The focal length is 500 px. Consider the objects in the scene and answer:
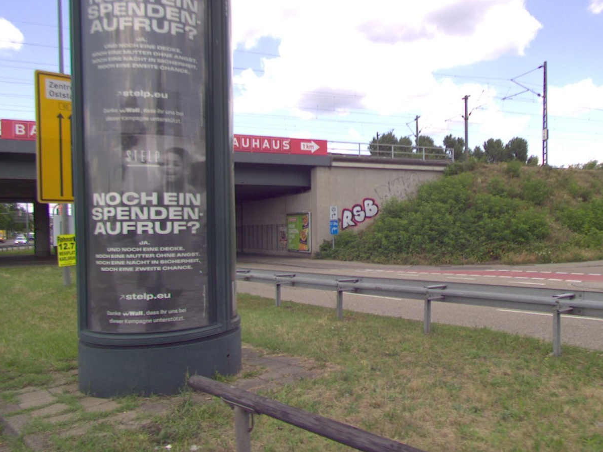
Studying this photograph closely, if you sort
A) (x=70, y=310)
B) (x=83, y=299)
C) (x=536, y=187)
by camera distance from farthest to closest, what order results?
(x=536, y=187) > (x=83, y=299) > (x=70, y=310)

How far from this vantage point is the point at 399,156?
3537 centimetres

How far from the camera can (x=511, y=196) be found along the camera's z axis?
3157 cm

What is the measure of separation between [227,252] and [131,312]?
639 centimetres

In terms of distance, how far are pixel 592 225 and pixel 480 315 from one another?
75.7 ft

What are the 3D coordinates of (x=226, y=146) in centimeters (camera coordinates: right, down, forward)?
(-71, -75, 502)

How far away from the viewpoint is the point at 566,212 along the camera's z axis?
96.8ft

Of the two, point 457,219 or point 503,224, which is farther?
point 457,219

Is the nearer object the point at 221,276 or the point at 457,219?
the point at 221,276

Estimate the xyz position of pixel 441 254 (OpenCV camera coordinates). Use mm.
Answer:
(7871, 1534, 27279)

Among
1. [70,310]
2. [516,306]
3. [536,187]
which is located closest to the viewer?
[516,306]

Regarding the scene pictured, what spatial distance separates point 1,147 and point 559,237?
30.3 m

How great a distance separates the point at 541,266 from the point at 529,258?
0.79 meters

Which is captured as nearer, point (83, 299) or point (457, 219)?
point (83, 299)

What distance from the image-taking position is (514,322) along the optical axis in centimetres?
932

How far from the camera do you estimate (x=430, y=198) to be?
32130 mm

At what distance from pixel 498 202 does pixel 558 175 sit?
12.3 m

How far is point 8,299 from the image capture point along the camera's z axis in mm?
14013

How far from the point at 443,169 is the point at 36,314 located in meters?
30.6

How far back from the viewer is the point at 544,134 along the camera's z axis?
3833cm

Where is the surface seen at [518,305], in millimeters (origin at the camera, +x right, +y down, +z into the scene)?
(2980, 1054, 6577)

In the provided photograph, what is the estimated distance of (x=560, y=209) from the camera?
31.4m

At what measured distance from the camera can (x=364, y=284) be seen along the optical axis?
8.92m
